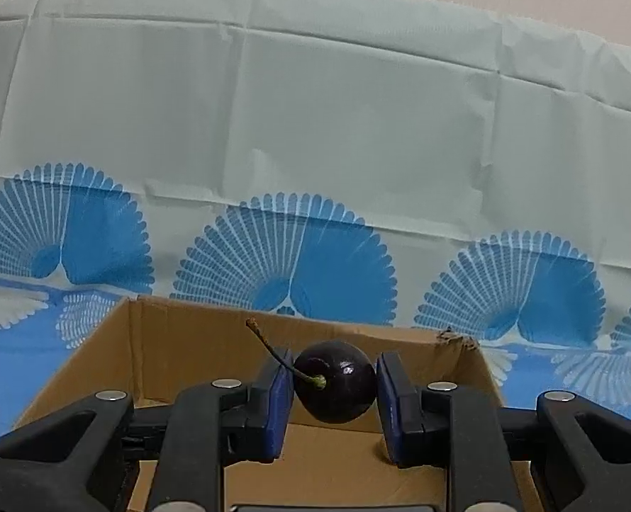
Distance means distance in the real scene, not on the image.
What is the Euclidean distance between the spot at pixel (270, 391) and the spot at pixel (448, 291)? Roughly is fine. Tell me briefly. roughly 58 cm
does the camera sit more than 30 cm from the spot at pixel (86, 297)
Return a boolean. true
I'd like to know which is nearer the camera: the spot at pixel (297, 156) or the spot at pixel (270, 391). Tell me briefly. The spot at pixel (270, 391) is nearer the lens.
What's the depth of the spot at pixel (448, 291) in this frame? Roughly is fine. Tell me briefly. I'd say 66 cm.
